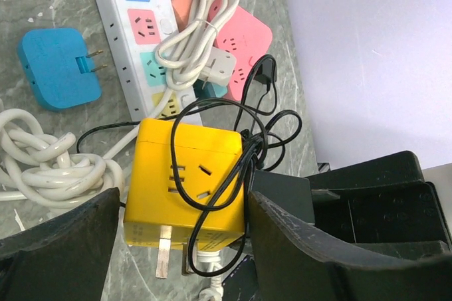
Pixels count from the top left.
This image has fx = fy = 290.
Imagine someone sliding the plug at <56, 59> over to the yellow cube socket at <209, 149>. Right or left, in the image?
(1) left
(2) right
(2)
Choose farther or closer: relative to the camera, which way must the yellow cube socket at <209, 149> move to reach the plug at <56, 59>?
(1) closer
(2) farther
(2)
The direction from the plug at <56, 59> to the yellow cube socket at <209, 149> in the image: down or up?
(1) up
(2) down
(2)
